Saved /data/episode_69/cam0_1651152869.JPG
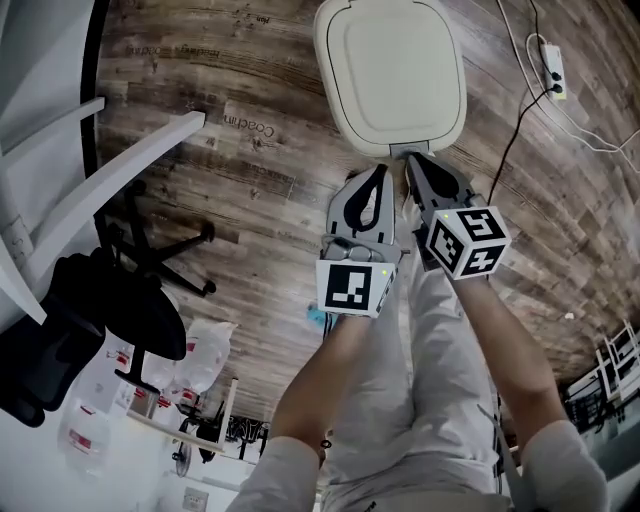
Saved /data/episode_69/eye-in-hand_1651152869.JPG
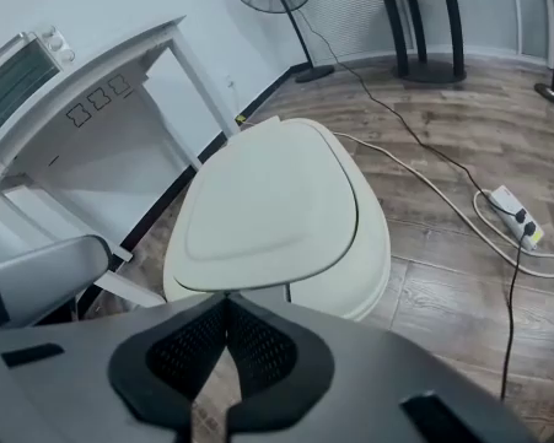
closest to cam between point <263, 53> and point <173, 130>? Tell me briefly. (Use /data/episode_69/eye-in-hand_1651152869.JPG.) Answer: Point <173, 130>, I think.
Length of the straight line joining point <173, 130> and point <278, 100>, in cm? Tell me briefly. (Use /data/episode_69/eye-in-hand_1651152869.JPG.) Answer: Approximately 102 centimeters.
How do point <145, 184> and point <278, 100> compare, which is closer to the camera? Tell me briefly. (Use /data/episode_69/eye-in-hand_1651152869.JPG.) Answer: Looks like point <145, 184>.
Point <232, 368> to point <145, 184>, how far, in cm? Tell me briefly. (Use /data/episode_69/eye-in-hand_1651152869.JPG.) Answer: 103 centimeters
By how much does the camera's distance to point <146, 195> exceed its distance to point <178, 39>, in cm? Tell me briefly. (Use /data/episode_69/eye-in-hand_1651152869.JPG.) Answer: Around 53 centimeters deeper.
